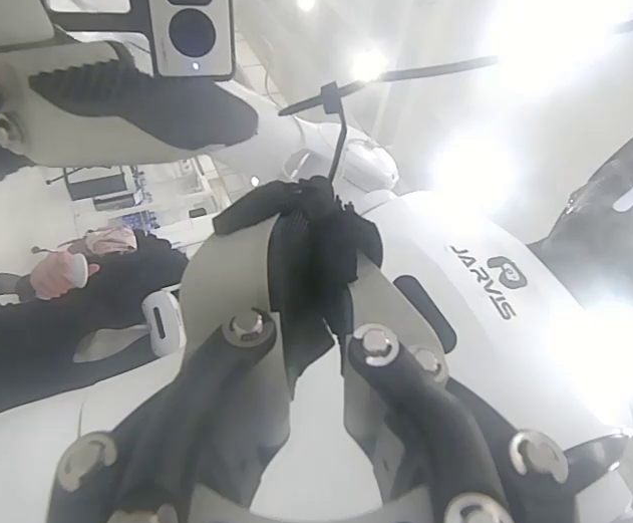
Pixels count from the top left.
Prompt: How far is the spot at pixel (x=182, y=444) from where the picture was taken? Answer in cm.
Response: 7.4 cm

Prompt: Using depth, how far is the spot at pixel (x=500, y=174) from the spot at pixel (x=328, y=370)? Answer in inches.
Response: 172.5 in

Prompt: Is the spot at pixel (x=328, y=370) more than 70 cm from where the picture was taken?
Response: nope

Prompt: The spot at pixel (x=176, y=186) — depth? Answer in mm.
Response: 6129 mm

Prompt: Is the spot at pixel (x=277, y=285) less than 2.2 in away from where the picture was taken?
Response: nope

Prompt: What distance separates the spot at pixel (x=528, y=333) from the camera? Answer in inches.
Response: 13.0 in

